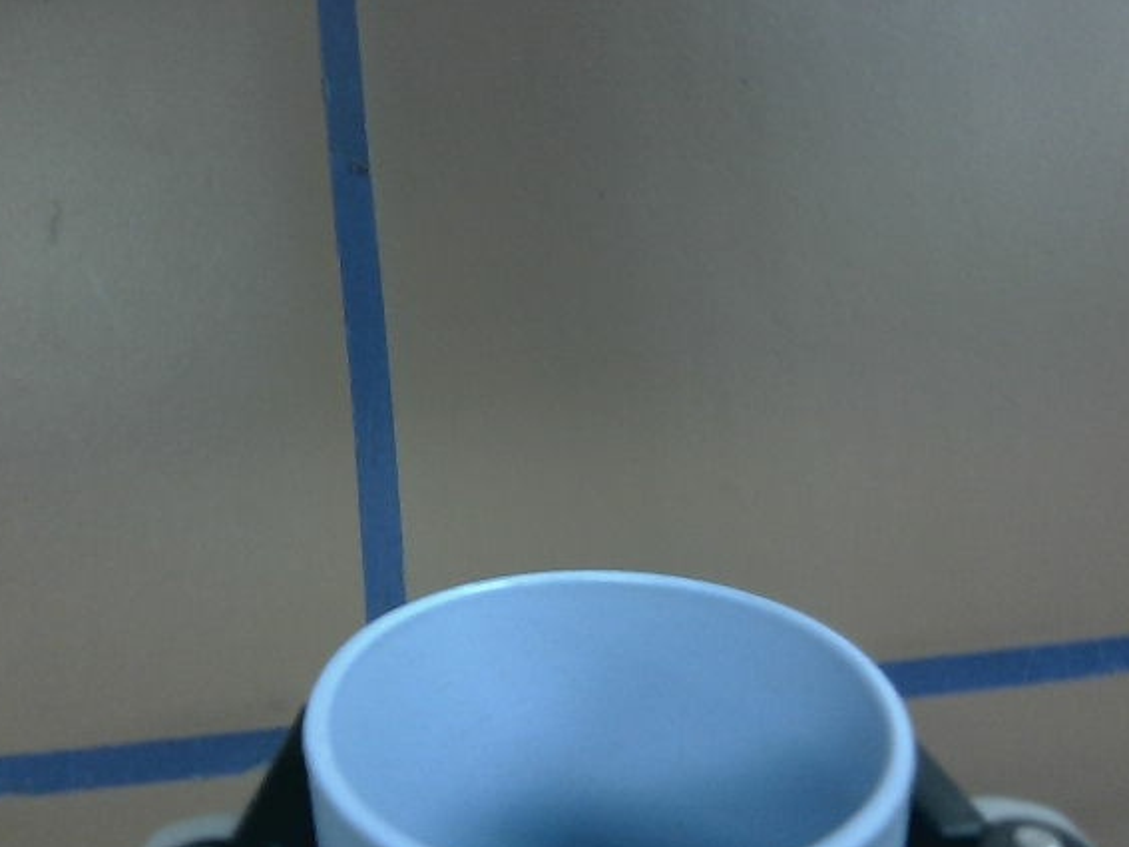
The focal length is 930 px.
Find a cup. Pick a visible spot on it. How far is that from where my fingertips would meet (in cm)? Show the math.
Where the fingertips would meet: pixel (584, 731), depth ≈ 16.0 cm
Cup: pixel (562, 722), depth ≈ 16.9 cm
Ahead = object depth - fingertip depth = 16.9 - 16.0 = 0.9 cm
Right of the fingertips ≈ -0.3 cm
Down from the fingertips ≈ 0.1 cm
Straight-line distance = sqrt(ahead^2 + right^2 + down^2) = sqrt(0.9^2 + (-0.3)^2 + 0.1^2) = 1.0 cm
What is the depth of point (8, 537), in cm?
22.1
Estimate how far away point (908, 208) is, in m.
0.252
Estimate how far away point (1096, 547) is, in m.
0.248
